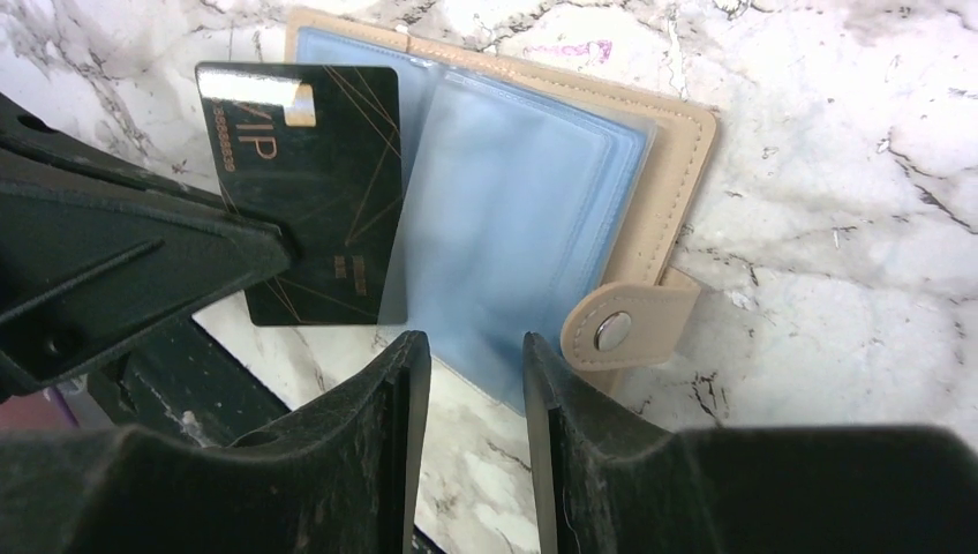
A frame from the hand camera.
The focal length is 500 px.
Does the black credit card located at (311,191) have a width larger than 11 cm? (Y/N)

N

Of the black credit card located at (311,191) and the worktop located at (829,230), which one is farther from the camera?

The black credit card, it's more distant.

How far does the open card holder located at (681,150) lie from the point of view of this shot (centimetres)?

About 13.1 cm.

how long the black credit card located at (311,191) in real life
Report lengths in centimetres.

It's about 8.1 cm long.

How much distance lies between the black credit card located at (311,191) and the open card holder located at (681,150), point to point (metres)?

approx 0.105 m

